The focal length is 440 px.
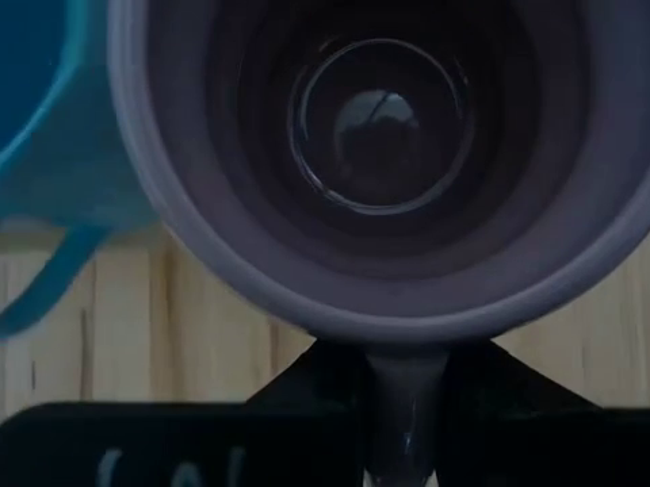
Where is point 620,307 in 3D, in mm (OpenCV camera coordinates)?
(221, 48, 308)

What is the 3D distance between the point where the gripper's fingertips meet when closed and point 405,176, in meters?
0.046

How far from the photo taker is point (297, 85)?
125mm

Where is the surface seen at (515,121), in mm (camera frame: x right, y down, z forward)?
(49, -32, 110)

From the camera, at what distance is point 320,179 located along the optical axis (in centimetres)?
13.2

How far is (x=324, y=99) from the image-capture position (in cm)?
12.8

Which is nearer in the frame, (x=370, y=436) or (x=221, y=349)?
(x=370, y=436)

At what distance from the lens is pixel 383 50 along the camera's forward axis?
0.125 metres

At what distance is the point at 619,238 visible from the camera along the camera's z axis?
0.207 feet

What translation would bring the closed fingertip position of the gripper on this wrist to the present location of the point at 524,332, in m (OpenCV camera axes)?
(0.130, 0.046, 0.205)

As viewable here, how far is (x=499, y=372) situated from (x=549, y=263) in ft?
0.064

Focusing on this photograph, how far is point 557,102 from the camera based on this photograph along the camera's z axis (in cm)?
9.6

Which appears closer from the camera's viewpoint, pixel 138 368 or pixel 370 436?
pixel 370 436

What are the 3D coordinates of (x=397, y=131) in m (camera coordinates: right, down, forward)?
(0.022, -0.033, 0.129)

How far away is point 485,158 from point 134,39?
0.294ft

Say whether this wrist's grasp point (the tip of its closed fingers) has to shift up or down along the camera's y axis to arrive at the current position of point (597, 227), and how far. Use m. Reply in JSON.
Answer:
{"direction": "up", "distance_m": 0.023}

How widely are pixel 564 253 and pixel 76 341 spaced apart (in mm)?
363

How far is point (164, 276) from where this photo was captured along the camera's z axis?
1.122 feet

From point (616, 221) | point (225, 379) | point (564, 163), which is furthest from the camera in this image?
point (225, 379)

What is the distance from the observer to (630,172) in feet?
0.229

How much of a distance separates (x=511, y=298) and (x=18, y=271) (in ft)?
1.275

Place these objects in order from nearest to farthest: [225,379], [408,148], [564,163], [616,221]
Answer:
1. [616,221]
2. [564,163]
3. [408,148]
4. [225,379]

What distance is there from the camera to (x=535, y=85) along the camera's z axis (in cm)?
10.2

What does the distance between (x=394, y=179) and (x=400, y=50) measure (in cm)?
3.7

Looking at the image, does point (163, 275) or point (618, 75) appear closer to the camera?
point (618, 75)

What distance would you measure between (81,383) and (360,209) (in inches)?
12.13

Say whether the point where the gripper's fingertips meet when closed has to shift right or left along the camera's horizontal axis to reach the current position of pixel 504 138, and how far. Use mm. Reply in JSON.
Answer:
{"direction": "right", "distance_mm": 29}
